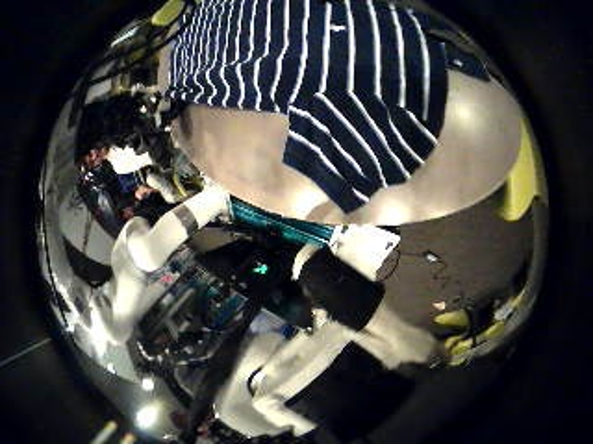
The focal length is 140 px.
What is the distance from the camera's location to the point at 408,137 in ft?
0.35

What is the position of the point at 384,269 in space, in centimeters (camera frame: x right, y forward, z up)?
(89.4, 115.7, -49.2)

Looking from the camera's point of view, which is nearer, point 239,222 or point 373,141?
point 373,141

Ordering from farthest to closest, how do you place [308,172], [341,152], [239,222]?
1. [239,222]
2. [308,172]
3. [341,152]

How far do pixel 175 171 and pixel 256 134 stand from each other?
4.893ft

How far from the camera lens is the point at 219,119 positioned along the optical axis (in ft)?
0.68

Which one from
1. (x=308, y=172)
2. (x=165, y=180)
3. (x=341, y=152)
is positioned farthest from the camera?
(x=165, y=180)

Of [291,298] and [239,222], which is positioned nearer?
[291,298]

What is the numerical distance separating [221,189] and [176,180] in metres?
1.22

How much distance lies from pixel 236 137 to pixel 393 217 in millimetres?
289

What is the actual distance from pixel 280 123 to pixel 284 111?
23 mm

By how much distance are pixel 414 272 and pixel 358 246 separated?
1.33 meters

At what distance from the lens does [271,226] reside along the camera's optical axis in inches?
16.40

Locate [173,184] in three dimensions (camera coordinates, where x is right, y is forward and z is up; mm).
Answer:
(-1235, 1149, 359)

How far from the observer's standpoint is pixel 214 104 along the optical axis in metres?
0.18

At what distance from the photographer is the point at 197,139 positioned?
10.34 inches

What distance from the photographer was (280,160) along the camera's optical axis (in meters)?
0.21

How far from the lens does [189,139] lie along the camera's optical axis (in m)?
0.27

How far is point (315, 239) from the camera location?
14.26 inches

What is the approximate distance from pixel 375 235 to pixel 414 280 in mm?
1444

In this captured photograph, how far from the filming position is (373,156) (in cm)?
13.5

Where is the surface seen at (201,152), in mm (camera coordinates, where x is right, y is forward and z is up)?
(-221, 282, 160)

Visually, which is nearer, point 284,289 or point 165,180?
point 284,289
